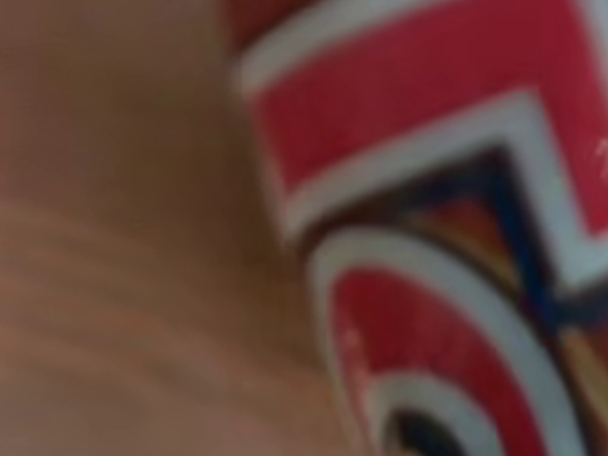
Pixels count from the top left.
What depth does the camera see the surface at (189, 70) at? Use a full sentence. Relative to the camera, the surface at (189, 70) sits at a depth of 11.8 inches.
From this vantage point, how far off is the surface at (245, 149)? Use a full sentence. The camera sees the surface at (245, 149) at a depth of 11.8 inches.
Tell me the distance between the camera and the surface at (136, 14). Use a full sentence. Relative to the camera, the surface at (136, 14) sits at a depth of 11.8 inches.
